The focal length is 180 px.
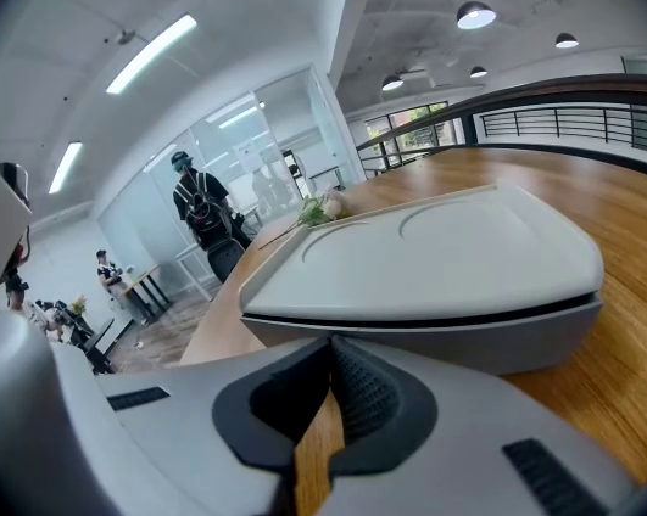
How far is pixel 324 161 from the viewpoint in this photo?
12.899 feet

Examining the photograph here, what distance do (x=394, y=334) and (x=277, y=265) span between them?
0.135m

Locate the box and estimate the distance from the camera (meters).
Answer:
(424, 267), 0.108 meters

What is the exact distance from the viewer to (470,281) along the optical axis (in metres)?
0.083

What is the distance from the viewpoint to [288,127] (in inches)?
127.47

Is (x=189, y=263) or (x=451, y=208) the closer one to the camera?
(x=451, y=208)

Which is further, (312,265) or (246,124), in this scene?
(246,124)

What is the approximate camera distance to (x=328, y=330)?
0.402ft

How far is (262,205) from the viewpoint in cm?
279.4

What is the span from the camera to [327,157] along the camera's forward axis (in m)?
3.892

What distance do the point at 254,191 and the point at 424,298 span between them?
3.034 metres

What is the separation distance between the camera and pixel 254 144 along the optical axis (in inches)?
94.45

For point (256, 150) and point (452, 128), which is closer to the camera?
point (256, 150)

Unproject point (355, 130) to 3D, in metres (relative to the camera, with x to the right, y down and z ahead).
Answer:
(0.920, -3.763, 4.699)

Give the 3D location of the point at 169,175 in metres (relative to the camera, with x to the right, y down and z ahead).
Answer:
(-2.621, -1.351, 2.447)

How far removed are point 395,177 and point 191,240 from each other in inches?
138.42

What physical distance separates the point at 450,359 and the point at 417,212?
13.2cm

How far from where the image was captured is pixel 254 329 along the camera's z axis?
15.2 centimetres
